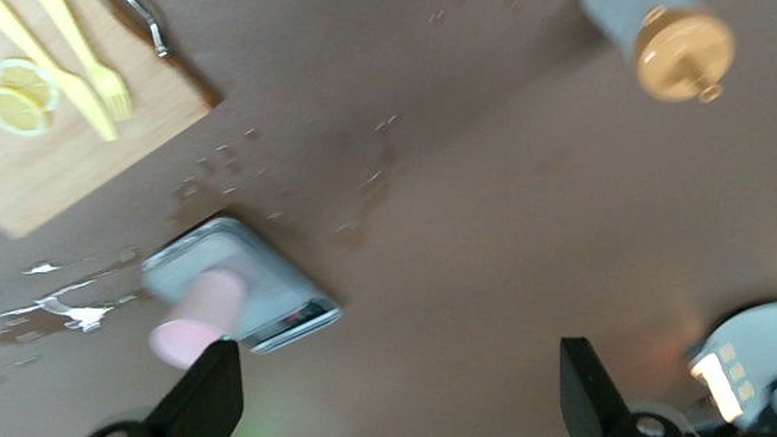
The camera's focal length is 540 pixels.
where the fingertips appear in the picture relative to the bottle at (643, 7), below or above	below
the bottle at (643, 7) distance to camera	34.8cm
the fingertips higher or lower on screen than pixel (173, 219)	lower
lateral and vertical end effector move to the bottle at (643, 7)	14.5cm right; 12.9cm up
